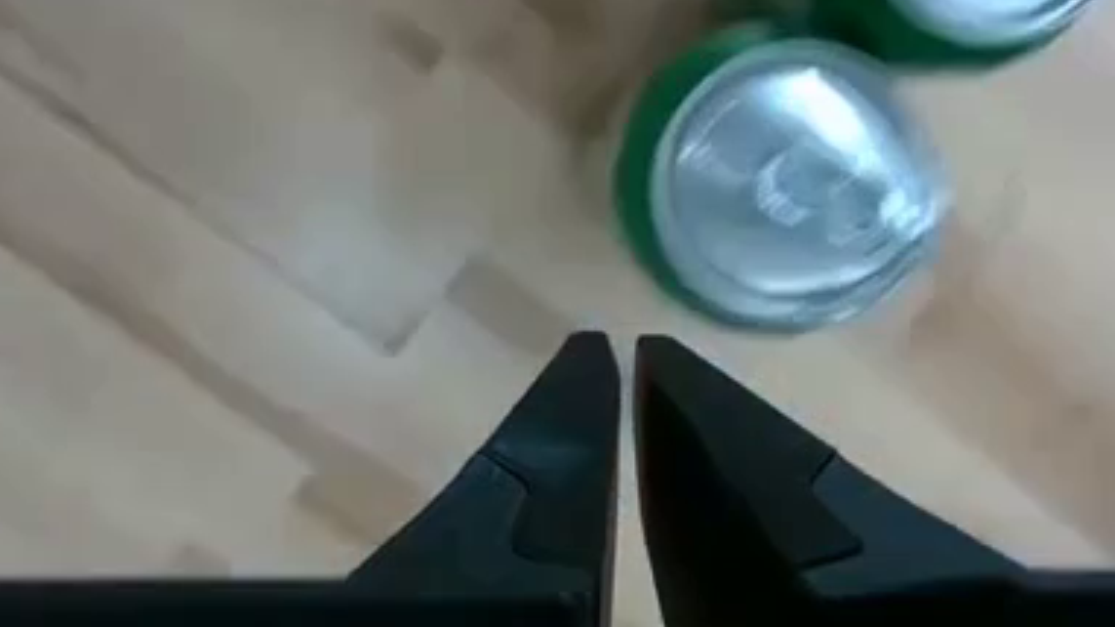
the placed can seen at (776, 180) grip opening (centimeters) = 6
